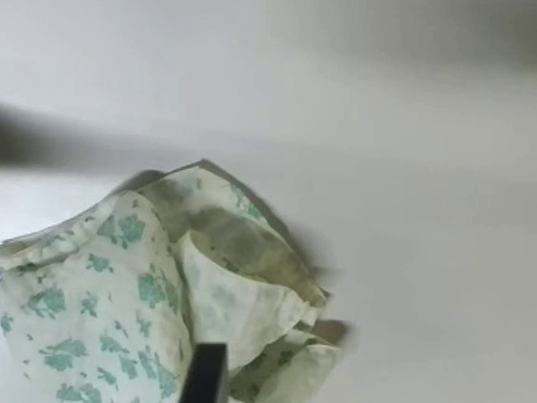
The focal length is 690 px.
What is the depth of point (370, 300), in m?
0.401
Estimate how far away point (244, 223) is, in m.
0.364
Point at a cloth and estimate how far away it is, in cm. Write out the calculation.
Pixel: (95, 329)
Endpoints: (36, 392), (307, 256)
Apparent span = √((307 − 36)² + (392 − 256)²) = 303 px
Real span ≈ 16.4 cm
Distance from the camera = focal length × real span ÷ apparent span = 690 × 16.4 ÷ 303 = 37.3 cm
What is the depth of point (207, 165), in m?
0.360
